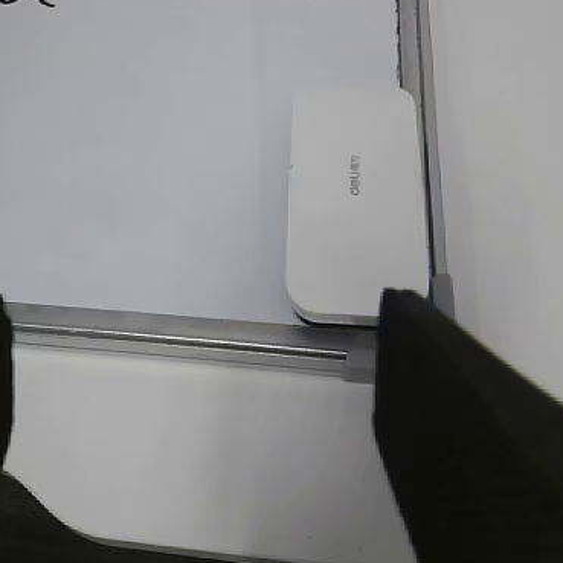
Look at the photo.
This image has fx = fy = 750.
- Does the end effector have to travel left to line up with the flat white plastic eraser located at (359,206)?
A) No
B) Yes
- A
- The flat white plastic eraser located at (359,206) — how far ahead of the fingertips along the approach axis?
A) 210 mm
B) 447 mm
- A
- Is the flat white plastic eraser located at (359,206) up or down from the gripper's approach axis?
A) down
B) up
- A
